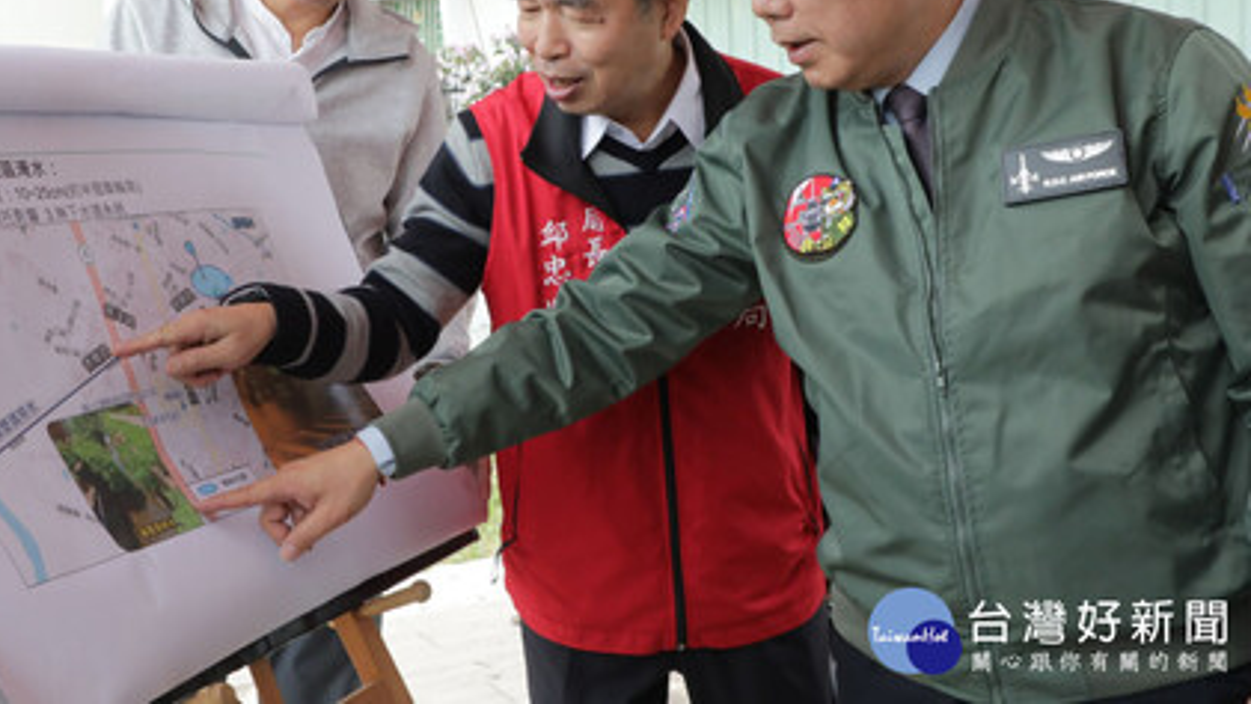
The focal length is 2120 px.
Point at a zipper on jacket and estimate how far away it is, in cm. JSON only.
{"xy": [946, 429], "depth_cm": 190.5}
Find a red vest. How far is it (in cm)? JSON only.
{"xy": [655, 458], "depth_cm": 227.0}
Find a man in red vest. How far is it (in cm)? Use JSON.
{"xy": [530, 224], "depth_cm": 229.6}
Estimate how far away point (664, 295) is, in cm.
213.2
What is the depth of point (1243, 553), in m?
1.865
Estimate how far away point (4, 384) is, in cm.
185.4
